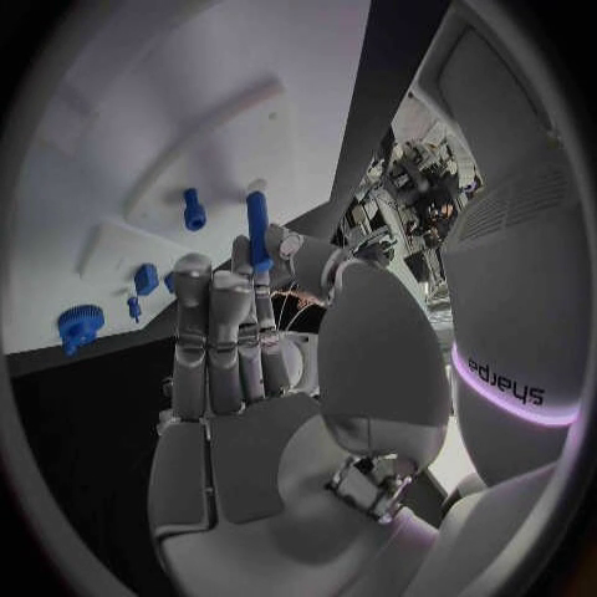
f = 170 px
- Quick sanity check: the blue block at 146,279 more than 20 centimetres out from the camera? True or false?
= False.
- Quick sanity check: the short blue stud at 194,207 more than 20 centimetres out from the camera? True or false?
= False.
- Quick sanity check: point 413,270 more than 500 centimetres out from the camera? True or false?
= False.
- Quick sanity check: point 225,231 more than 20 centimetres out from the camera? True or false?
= False.
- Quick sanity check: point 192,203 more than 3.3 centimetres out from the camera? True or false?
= True.
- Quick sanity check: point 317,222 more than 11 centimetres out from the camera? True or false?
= True.
